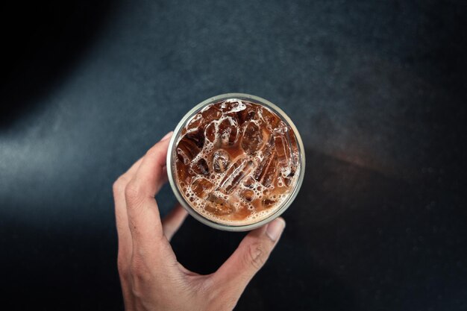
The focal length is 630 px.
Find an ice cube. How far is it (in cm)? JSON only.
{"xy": [284, 150], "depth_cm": 39.0}
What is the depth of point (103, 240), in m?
0.491
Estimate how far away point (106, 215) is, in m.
0.491
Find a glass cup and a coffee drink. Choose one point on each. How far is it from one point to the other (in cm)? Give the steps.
Glass cup: at (173, 168), depth ≈ 38.3 cm
Coffee drink: at (236, 161), depth ≈ 39.0 cm
Difference in the image plane ≈ 3.9 cm
Depth difference = 39.0 − 38.3 = 0.7 cm
Straight-line distance = √(difference in the image plane² + depth difference²) = √(3.9² + 0.7²) = 4.0 cm
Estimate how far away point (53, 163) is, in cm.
50.0
